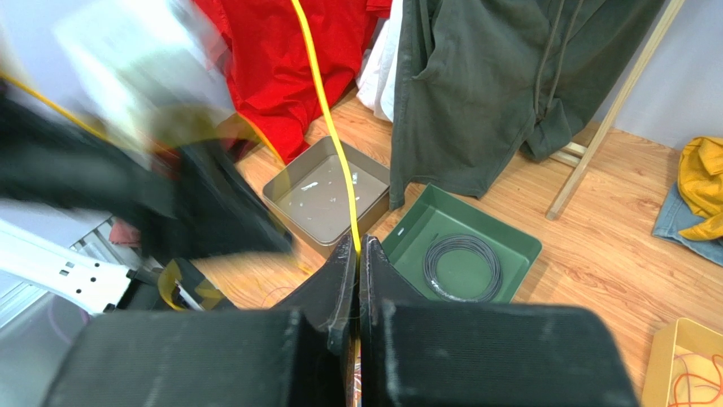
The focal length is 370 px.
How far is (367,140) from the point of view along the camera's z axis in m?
0.775

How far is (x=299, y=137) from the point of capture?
76.5 centimetres

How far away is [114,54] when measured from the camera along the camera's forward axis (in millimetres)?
165

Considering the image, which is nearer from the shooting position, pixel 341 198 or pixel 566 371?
pixel 566 371

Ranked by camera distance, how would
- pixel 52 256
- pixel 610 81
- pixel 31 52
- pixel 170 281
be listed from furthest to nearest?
pixel 610 81 > pixel 31 52 > pixel 170 281 > pixel 52 256

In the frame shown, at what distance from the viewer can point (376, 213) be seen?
63.2 cm

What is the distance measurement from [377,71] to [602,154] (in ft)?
1.483

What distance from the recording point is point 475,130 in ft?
1.914

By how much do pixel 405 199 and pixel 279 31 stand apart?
1.408 ft

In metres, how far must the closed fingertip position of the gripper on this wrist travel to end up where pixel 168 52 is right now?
0.126

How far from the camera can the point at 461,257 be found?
0.593 m

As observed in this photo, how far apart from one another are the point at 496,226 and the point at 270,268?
0.381 m

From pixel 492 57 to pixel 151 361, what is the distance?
1.708 feet

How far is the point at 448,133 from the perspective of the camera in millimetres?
574

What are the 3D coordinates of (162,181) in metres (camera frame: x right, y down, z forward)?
(-0.108, -0.011, 0.202)

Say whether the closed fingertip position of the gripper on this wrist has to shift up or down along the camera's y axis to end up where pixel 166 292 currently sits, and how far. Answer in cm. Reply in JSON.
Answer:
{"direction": "down", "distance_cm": 10.5}

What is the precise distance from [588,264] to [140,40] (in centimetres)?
62.8

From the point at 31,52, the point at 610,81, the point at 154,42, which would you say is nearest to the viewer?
the point at 154,42

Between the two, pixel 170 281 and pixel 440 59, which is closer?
pixel 440 59

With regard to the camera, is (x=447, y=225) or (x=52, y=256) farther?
(x=447, y=225)

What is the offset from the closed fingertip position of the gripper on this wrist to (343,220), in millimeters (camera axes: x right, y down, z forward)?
(-24, 15, 514)

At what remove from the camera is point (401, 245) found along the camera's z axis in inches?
24.13

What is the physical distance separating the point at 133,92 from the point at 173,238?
0.311ft

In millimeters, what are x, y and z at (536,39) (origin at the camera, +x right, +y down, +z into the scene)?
(244, -221, 491)

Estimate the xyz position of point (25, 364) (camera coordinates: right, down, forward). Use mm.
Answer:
(-533, 261, 582)

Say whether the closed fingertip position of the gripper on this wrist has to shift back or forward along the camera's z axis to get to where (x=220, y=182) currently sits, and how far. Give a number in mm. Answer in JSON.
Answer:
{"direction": "forward", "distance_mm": 70}

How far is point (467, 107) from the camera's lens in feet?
1.726
